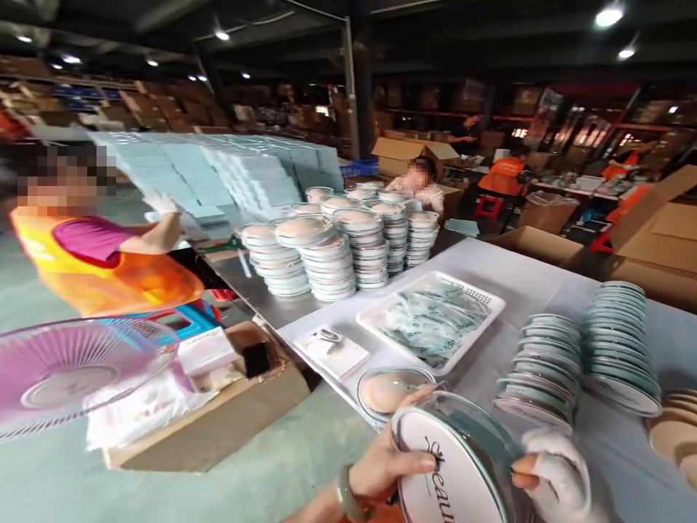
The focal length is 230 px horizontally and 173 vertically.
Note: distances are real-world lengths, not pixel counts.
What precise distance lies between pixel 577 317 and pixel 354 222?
909 millimetres

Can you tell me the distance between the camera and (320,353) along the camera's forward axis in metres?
0.663

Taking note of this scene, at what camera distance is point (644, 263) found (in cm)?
103.9

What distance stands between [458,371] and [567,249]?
1826 mm

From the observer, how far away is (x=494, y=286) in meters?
0.853

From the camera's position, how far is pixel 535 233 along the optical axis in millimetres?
1680

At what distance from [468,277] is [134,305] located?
1579 millimetres

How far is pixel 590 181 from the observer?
7.793ft

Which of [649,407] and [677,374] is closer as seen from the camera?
[649,407]

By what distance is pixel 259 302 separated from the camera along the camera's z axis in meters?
0.989

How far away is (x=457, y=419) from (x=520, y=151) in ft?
12.341

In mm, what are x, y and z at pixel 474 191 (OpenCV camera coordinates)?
(1982, -1489, 3289)

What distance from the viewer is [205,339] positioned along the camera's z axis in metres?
1.115

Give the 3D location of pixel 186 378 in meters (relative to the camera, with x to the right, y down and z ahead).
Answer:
(-0.500, 0.514, 0.944)

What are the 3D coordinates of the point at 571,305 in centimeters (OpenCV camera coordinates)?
(86.4, 23.3, 69.7)

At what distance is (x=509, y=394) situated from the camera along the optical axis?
1.438ft

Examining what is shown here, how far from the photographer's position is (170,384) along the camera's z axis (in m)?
0.912

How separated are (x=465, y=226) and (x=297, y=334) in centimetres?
141.0

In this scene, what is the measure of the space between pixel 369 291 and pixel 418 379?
1.526 feet
